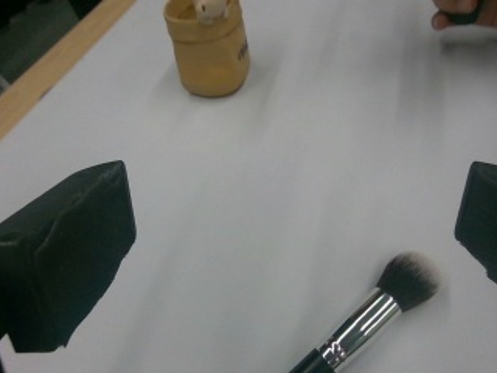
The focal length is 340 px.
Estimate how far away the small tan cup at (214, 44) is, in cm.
32.6
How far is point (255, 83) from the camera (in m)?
0.353
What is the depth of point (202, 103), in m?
0.344
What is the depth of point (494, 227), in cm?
7.3
